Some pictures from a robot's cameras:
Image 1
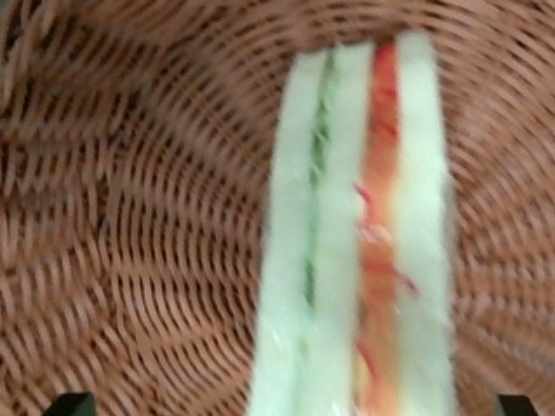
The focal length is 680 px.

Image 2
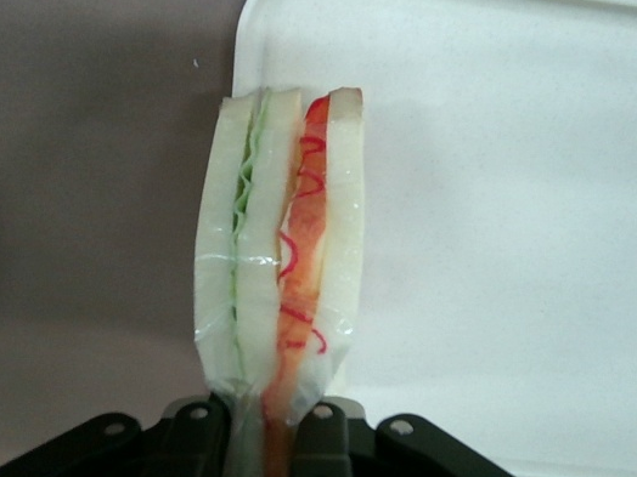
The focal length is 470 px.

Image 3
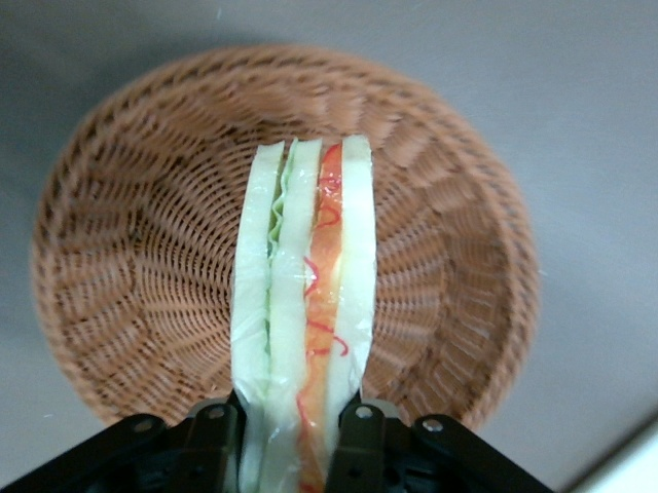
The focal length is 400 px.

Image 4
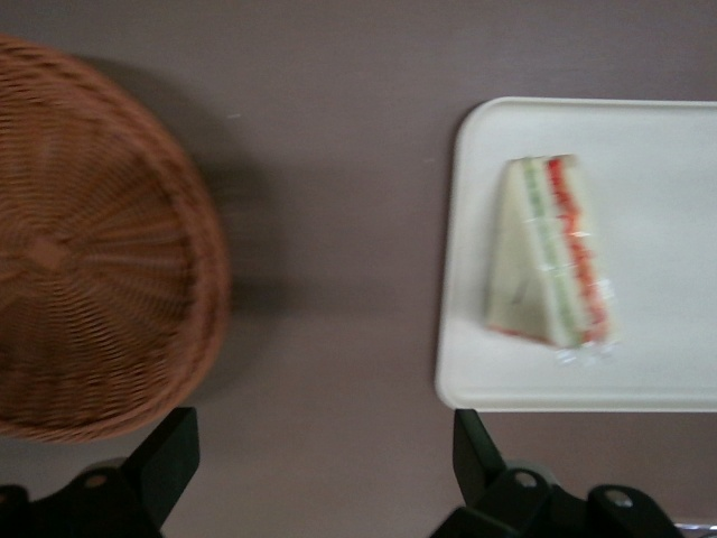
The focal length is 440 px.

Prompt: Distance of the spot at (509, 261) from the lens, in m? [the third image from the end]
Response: About 0.233 meters from the camera.

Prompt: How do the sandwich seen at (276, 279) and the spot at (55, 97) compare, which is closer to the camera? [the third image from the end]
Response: The sandwich seen at (276, 279) is in front.

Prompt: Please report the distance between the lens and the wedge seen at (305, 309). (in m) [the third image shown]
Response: Estimated at 0.123 meters.

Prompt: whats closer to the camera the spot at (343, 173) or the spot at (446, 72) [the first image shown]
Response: That's the spot at (343, 173).

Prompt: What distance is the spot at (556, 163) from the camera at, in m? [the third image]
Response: It's 0.253 meters away.

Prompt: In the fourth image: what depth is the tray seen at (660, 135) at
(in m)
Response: Approximately 0.327 meters.

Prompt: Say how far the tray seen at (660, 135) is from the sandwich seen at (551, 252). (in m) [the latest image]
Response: I get 0.124 meters.

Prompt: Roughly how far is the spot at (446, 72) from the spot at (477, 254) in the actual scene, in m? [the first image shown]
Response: Somewhere around 0.070 meters.

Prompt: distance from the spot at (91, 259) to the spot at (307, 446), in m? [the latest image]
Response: ~0.251 meters

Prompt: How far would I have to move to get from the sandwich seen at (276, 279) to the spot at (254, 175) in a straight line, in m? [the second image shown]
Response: approx 0.031 meters

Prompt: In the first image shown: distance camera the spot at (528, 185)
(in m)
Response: Its depth is about 0.236 meters.

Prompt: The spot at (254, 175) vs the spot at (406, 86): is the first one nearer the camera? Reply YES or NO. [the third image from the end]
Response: YES

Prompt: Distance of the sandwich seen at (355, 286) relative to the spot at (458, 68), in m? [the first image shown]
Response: approx 0.097 meters

